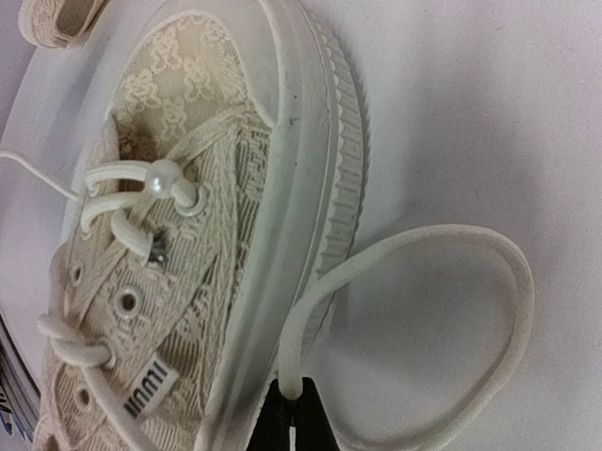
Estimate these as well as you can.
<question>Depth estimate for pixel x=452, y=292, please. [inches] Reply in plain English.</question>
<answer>Pixel x=452, y=292 is at a depth of 4 in.</answer>
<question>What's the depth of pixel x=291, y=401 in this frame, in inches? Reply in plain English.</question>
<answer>Pixel x=291, y=401 appears at a camera distance of 3 in.</answer>
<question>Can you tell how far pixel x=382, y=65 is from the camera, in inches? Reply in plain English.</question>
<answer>Pixel x=382, y=65 appears at a camera distance of 4 in.</answer>
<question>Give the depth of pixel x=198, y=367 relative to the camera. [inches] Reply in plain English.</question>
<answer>The camera is separated from pixel x=198, y=367 by 3 in.</answer>
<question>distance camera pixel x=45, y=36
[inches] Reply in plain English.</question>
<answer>Pixel x=45, y=36 is at a depth of 8 in.</answer>
